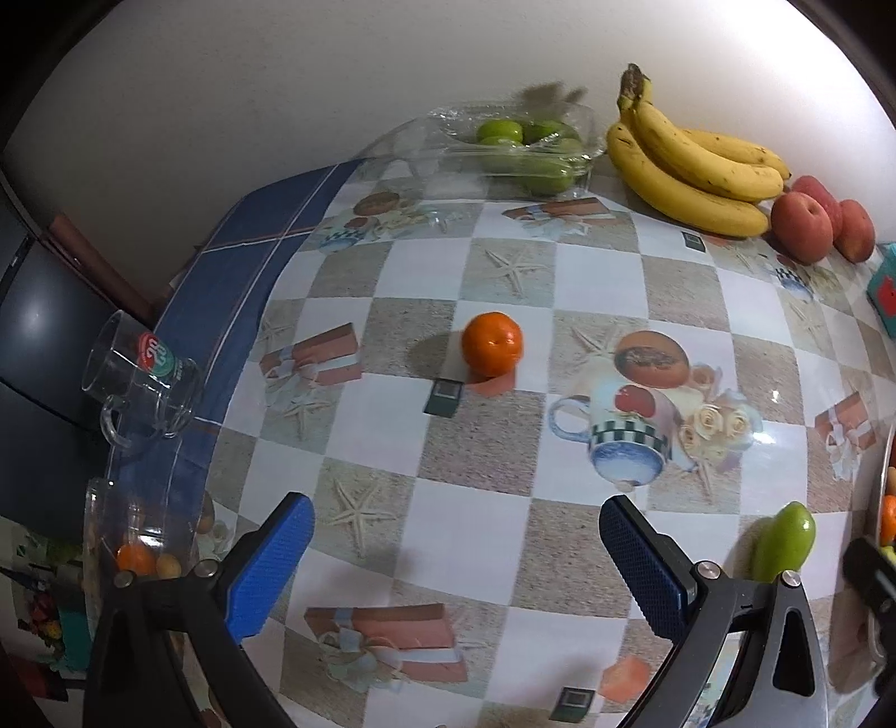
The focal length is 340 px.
Q1. Grasp planning: width of the orange at 493,337?
A1. 3.5 cm

Q2. How far does the camera sit from the green apple at 496,127?
A2. 28.1 cm

Q3. Calculate the distance from the green apple at 496,127 to the orange at 493,337.
A3. 26.8 cm

